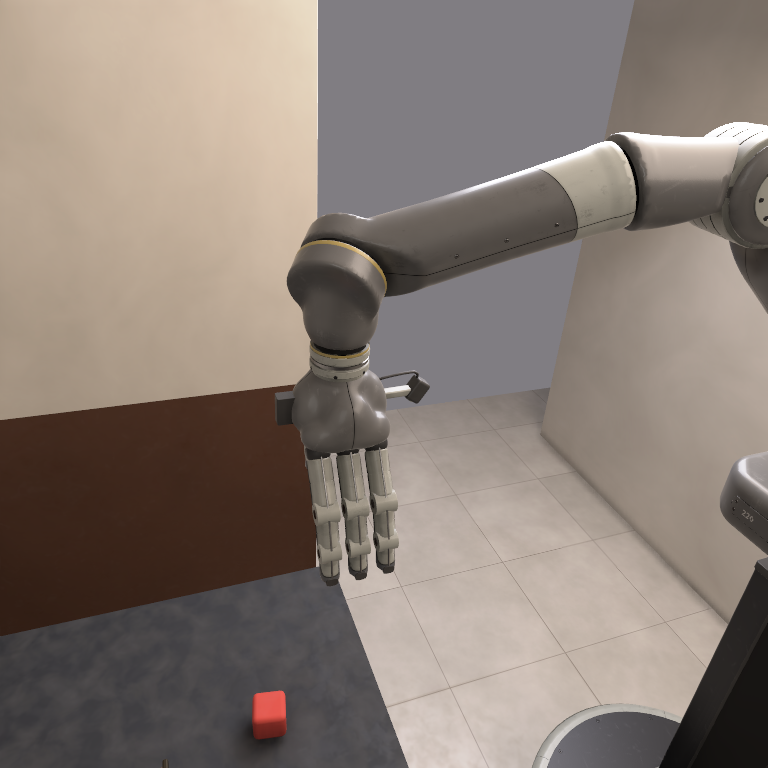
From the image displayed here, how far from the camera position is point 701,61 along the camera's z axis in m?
1.922

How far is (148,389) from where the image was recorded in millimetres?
1504

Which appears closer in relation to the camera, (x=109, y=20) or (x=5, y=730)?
(x=5, y=730)

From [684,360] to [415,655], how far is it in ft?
4.364

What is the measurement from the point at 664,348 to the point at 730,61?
35.80 inches

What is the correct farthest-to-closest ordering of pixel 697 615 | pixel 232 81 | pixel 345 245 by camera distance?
1. pixel 697 615
2. pixel 232 81
3. pixel 345 245

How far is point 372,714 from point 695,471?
1606 millimetres

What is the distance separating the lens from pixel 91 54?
1147 millimetres

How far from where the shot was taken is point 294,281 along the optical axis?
554 mm

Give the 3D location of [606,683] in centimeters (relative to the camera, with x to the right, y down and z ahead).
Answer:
(67.2, 90.4, 186.8)

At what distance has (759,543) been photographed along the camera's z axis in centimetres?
81.0

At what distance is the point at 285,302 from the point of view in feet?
4.973

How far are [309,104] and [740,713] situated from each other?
1.456 m

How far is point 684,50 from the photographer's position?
6.483 feet

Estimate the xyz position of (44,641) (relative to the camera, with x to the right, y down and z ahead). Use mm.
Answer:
(-587, 445, 1070)

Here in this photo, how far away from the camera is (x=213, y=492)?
171.6cm

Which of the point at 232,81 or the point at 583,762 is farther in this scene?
the point at 583,762

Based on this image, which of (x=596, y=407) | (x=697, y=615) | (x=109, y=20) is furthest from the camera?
(x=596, y=407)

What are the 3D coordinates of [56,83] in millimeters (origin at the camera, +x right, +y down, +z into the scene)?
(-609, -559, 1150)

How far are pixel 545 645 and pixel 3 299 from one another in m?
1.790

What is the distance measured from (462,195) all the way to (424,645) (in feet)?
5.634

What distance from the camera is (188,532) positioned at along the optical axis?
175.3cm

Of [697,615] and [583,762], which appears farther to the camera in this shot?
[697,615]
